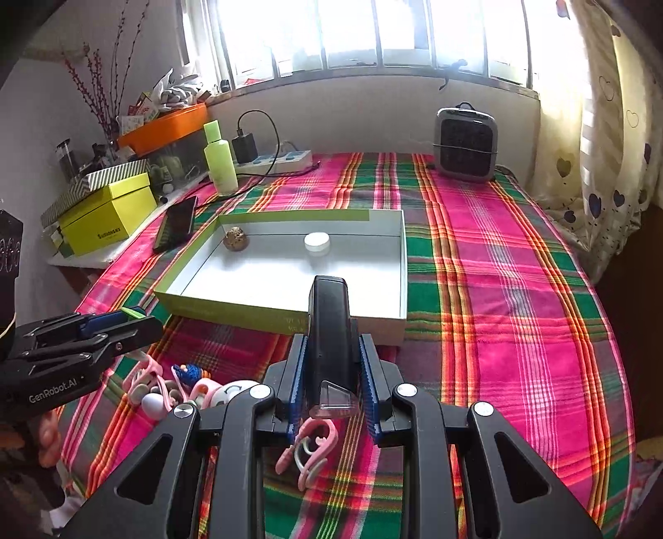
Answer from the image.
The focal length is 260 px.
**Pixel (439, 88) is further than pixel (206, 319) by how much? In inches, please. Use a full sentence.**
The additional distance from the camera to pixel (439, 88), beyond pixel (206, 319), is 9.0 inches.

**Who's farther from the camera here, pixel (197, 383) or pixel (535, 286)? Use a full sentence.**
Comparing pixel (197, 383) with pixel (535, 286), the object at greater depth is pixel (535, 286).

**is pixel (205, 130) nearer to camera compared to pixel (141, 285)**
No

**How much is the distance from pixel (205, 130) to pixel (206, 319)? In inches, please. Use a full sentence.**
The Euclidean distance from pixel (205, 130) to pixel (206, 319) measures 14.5 inches.

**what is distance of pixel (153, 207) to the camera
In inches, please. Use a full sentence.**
Along the camera's viewing axis, pixel (153, 207) is 20.0 inches out.

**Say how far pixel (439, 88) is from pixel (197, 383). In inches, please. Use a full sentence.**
Measured in 3D, the distance from pixel (439, 88) to pixel (197, 383) is 28.3 inches.

